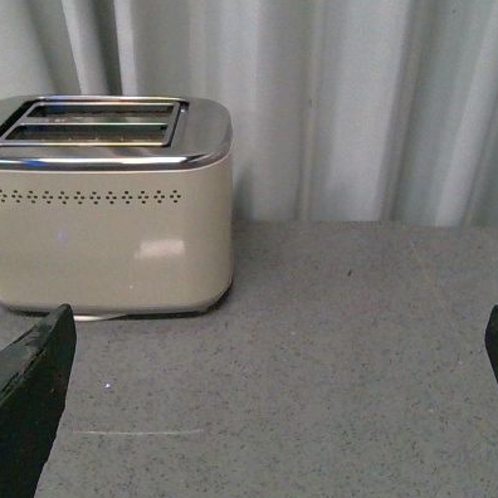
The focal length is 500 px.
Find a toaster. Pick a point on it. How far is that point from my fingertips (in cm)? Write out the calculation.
Where the fingertips would meet: pixel (268, 318), depth ≈ 10.0 cm
Toaster: pixel (97, 214), depth ≈ 42.4 cm
Forward = object depth - fingertip depth = 42.4 - 10.0 = 32.4 cm
Right of the fingertips ≈ -11.9 cm
Down from the fingertips ≈ -1.5 cm
Total distance = √(forward² + right² + down²) = √(32.4² + (-11.9)² + (-1.5)²) = 34.5 cm
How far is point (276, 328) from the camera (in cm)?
48.7
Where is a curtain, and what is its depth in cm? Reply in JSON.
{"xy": [392, 49], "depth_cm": 53.7}
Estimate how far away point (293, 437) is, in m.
0.39
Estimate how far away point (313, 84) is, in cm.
59.6
